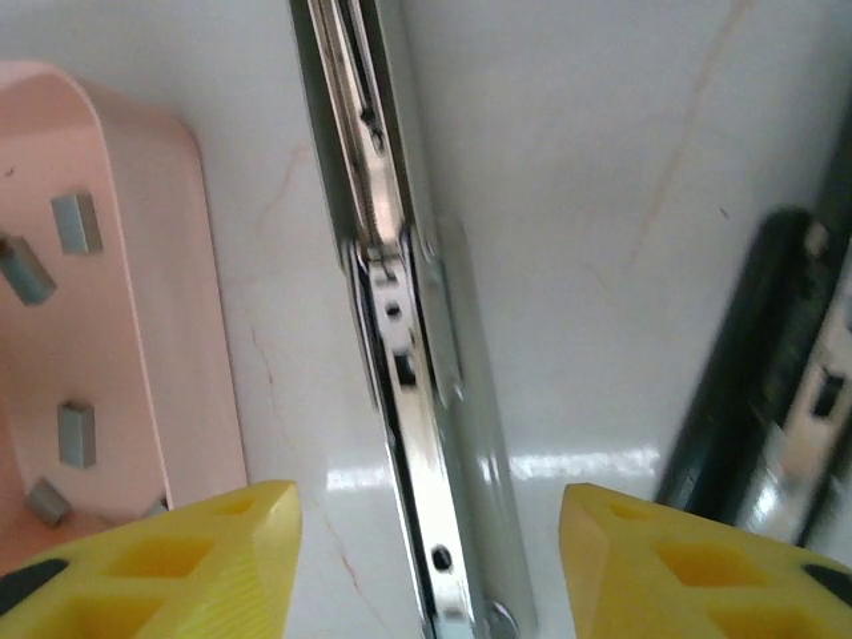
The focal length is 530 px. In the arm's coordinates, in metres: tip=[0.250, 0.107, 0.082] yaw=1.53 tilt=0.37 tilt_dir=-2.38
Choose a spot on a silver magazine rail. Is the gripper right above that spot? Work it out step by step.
Silver magazine rail: pixel (400, 333)
Where the gripper would land: (491, 386)
Offset right in the picture: about -0.020 m
Offset up in the picture: about 0.021 m
Picture right, in the arm's axes = (cos(yaw), sin(yaw)) = (cos(1.53), sin(1.53)) = (0.041, 0.999)
Picture up, in the arm's axes = (-sin(yaw), cos(yaw)) = (-0.999, 0.041)
Move = offset right * picture right + offset up * picture up = -0.020 * (0.041, 0.999) + 0.021 * (-0.999, 0.041) = (-0.022, -0.019) m
New position = tip + move = (0.250, 0.107) + (-0.022, -0.019) = (0.228, 0.088) m
Distance to move = sqrt((-0.022)^2 + (-0.019)^2) = 0.029 m
Lined up (within 0.02 m)? 0.029 >= 0.02, so no
